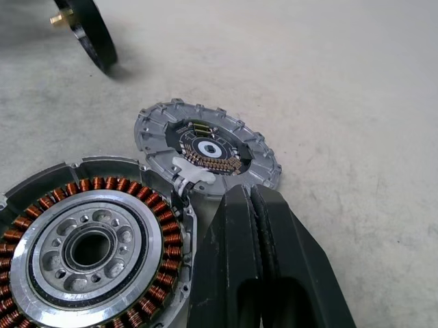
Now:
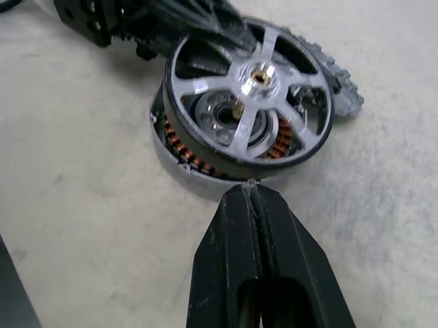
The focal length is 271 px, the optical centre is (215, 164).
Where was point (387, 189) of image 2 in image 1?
hidden
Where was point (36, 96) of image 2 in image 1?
out of view
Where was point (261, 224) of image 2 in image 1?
on the gripper
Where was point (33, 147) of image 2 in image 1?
out of view
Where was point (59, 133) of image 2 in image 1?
out of view
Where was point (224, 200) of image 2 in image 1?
on the gripper
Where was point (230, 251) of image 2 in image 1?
on the gripper
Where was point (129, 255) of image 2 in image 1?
out of view
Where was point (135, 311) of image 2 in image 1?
out of view
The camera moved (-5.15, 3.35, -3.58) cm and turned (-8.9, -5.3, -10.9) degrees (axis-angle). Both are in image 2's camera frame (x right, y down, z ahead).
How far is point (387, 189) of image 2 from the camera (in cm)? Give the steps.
Same point in image 1: hidden, so can't triangulate
Depth by eye ≈ 17.3 cm
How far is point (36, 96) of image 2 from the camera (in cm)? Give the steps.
Same point in image 1: out of view, so can't triangulate
Depth by eye ≈ 16.0 cm
